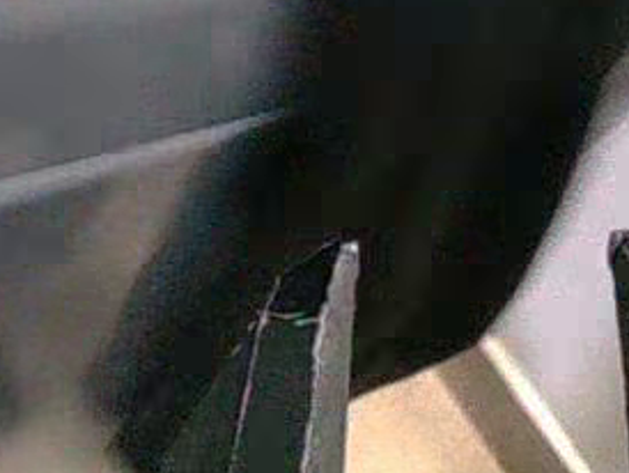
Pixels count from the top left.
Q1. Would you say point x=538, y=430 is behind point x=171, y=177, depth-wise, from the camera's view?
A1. Yes.

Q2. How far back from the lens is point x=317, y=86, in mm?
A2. 152 mm.

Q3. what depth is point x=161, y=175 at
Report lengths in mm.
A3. 155 mm.

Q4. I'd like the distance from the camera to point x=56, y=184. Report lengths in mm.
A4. 143 mm.

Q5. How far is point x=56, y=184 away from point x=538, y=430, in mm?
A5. 747 mm.

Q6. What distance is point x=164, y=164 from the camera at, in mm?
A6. 153 mm.

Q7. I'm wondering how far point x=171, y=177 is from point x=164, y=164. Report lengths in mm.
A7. 5 mm.

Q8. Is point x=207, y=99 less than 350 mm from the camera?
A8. Yes.

